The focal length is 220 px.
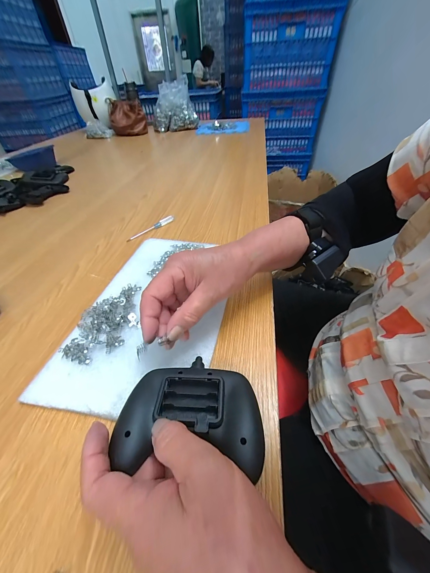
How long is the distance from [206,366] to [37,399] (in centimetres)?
17.7

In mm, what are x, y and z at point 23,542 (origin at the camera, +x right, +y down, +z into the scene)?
(-143, 191, 166)

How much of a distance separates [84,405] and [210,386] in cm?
13.2

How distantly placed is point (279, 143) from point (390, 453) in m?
2.33

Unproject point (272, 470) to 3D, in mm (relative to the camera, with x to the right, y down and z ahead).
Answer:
(50, 157, 190)

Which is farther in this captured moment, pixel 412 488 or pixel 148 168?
pixel 148 168

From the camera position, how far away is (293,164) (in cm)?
210.4

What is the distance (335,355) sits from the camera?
0.31m

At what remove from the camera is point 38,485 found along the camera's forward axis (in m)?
0.19

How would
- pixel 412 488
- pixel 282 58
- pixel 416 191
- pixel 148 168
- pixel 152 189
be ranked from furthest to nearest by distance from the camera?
pixel 282 58, pixel 148 168, pixel 152 189, pixel 416 191, pixel 412 488

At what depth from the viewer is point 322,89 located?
1.72 m

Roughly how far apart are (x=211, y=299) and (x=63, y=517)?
8.22 inches

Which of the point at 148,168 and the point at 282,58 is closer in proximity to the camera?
the point at 148,168

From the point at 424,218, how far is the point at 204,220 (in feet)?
1.33

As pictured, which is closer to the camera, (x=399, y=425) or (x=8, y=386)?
(x=399, y=425)

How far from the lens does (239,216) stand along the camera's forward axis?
541mm

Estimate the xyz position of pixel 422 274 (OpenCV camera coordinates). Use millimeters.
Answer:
(177, -10, 190)

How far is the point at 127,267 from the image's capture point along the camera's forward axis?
1.263 feet

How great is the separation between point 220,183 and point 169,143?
729 millimetres

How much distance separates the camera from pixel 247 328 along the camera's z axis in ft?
0.96

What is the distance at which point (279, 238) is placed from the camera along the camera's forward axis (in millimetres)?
269

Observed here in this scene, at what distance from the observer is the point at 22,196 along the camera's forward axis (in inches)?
25.12

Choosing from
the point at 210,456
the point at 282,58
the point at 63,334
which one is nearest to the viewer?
the point at 210,456
